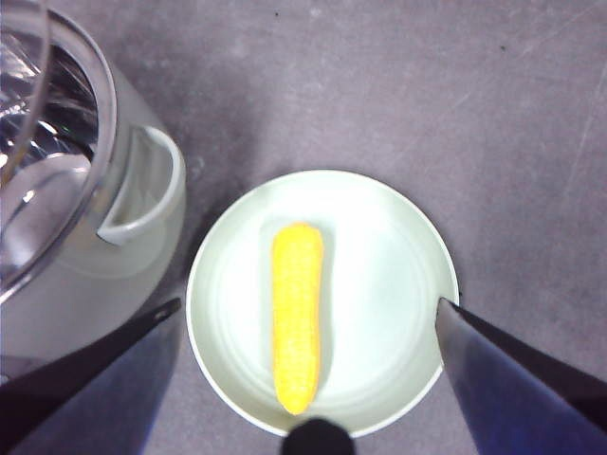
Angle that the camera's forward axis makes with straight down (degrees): 20
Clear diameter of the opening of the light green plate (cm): 19
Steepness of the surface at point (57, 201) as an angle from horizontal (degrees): 1
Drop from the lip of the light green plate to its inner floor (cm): 2
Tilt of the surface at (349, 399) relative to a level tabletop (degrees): 22
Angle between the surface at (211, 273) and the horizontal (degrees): 46
